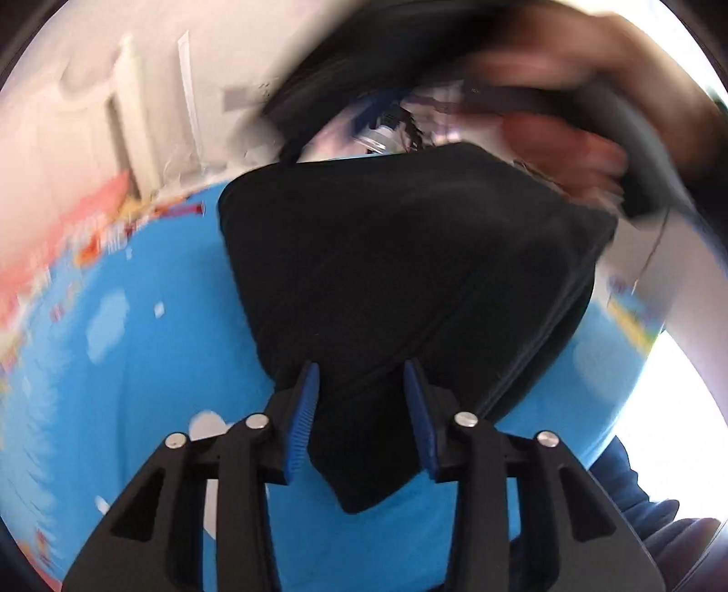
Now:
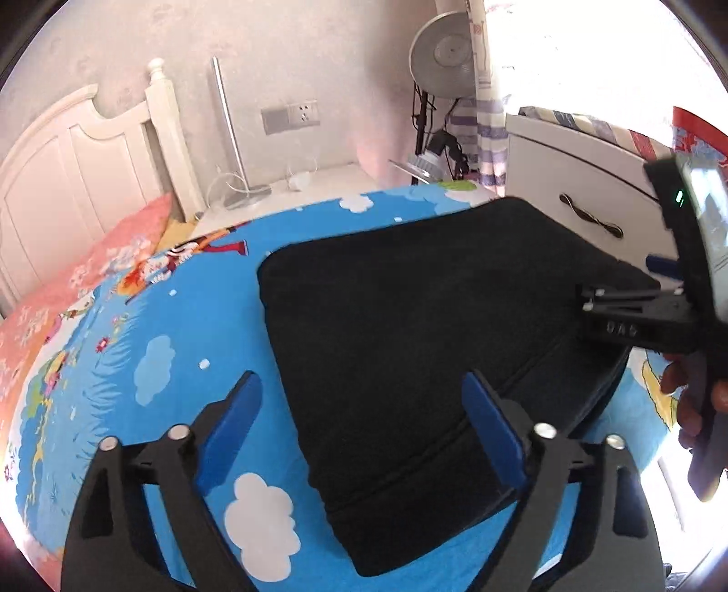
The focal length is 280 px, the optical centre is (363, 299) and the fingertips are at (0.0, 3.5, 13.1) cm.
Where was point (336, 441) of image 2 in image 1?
[299, 344]
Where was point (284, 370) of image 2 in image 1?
[243, 283]
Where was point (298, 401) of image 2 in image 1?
[256, 311]
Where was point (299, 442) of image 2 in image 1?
[258, 356]
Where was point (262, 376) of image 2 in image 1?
[220, 307]
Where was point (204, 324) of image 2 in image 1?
[161, 274]
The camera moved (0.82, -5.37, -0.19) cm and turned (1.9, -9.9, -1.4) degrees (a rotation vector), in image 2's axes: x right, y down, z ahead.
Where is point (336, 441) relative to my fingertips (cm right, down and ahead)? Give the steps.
Same point in image 1: (299, 344)
Lens distortion: too large to triangulate
Depth ≈ 15.2 cm
Right of the camera ≈ -1.6 cm
Down from the camera ≈ 8.5 cm
From the fingertips = (right, down, depth) - fingertips = (-1.6, 8.5, 15.2) - (0.0, 3.5, 13.1) = (-1.6, 5.0, 2.1) cm
Between the fingers? no
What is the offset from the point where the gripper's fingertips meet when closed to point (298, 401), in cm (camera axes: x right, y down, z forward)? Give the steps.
Same point in image 1: (256, 311)
Lens distortion: small
Corrected for the turn = (256, 311) rotated by (-1.9, 9.9, 1.4) degrees = (308, 318)
Shift in y = 318 - 401 = -83 px
Pixels from centre = 318 - 299 = 19 px
Depth = (focal length * move down - pixels from centre * move ahead) / shift = (280 * (-5.37) - 19 * (-0.19)) / (-83) = (-1503.6 - (-3.61)) / (-83) = -1499.99 / (-83) = 18.1 cm
Right of the camera ≈ -4.5 cm
Down from the camera ≈ 7.1 cm
From the fingertips = (right, down, depth) - fingertips = (-4.5, 7.1, 18.1) - (0.0, 3.5, 13.1) = (-4.5, 3.6, 5.0) cm
Between the fingers? no
